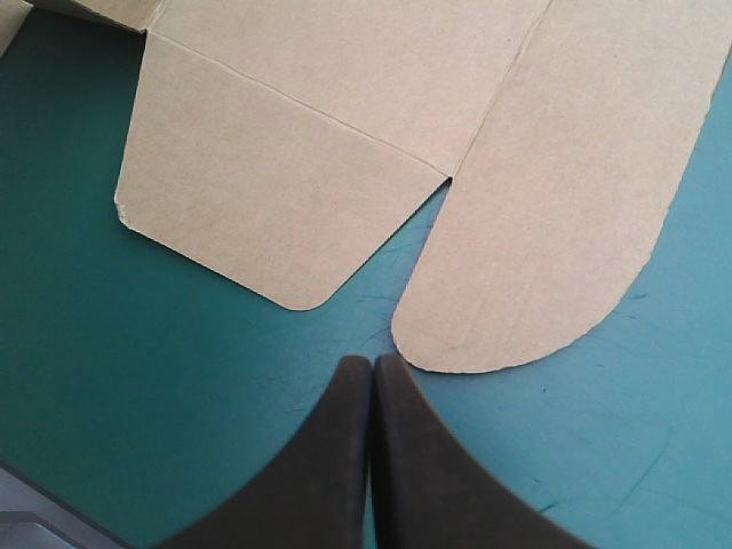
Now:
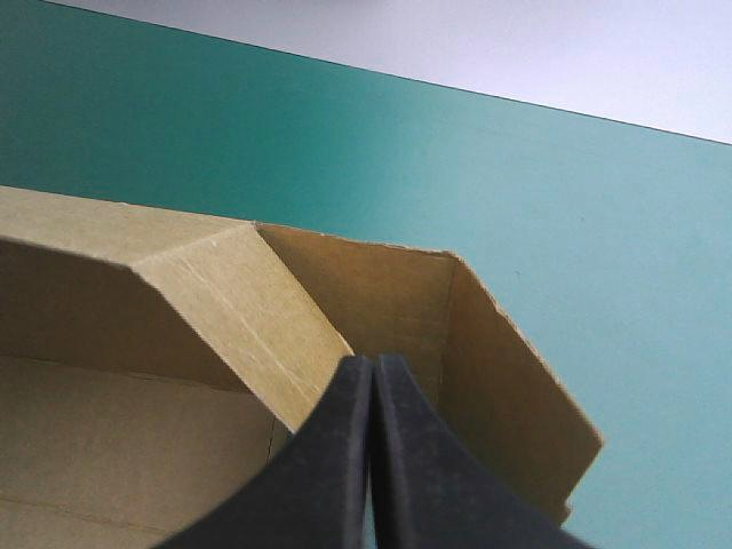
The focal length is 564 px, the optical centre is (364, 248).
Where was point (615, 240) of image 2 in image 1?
out of view
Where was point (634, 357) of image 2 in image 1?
out of view
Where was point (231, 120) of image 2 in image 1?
out of view
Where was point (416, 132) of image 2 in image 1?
out of view
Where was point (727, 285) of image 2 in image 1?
out of view
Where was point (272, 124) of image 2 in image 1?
out of view
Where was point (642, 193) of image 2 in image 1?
out of view
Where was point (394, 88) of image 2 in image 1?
out of view
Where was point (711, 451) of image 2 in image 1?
out of view
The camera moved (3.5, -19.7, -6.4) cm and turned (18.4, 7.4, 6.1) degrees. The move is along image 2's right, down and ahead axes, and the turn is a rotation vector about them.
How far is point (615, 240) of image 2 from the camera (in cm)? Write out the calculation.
In image 1: out of view, so can't triangulate
Depth by eye ≈ 51.7 cm
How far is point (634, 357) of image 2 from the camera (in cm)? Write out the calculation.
In image 1: out of view, so can't triangulate
Depth by eye ≈ 45.7 cm
